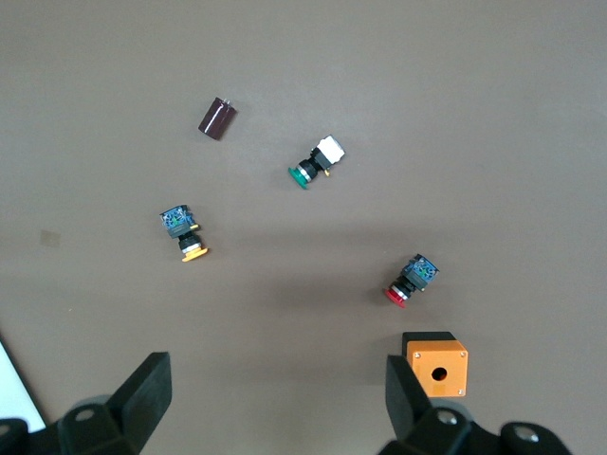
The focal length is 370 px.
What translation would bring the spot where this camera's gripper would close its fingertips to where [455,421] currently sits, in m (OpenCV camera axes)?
(0.053, -0.006, -0.062)

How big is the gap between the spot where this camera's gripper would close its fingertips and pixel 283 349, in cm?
43.6

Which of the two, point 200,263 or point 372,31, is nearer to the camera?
point 372,31

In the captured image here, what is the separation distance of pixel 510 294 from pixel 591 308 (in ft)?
0.418

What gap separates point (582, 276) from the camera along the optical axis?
1.807 feet

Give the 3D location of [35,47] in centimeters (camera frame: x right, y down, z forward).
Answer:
(-38.1, -25.5, 51.3)

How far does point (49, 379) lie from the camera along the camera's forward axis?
0.594 m

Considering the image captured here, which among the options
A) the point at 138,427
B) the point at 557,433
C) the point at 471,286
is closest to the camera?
the point at 138,427

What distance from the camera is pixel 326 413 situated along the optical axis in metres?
0.595

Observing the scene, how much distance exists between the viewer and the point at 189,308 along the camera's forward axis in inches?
22.46

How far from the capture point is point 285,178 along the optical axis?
21.09 inches

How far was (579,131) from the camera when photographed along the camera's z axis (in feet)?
1.698

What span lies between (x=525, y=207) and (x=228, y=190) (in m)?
0.439

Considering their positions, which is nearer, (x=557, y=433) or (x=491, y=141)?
(x=491, y=141)

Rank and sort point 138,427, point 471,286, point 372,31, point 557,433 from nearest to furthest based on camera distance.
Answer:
point 138,427 → point 372,31 → point 471,286 → point 557,433

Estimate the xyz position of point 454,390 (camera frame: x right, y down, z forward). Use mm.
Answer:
(212, 230, 520)

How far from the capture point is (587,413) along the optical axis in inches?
23.06

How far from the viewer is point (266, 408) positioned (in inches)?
23.44

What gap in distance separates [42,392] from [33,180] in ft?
1.141

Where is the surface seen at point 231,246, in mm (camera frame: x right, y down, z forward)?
(-112, 27, 554)

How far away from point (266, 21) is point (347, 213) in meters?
0.290

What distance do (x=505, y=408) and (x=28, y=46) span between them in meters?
0.901

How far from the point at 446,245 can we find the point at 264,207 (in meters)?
0.277

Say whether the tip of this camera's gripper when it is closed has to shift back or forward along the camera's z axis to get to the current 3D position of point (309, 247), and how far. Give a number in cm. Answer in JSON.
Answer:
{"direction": "forward", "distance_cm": 38.8}

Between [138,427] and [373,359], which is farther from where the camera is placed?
[373,359]

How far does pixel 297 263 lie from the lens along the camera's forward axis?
556 millimetres

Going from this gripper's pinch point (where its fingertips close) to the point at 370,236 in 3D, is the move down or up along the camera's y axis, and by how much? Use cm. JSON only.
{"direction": "up", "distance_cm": 4.9}
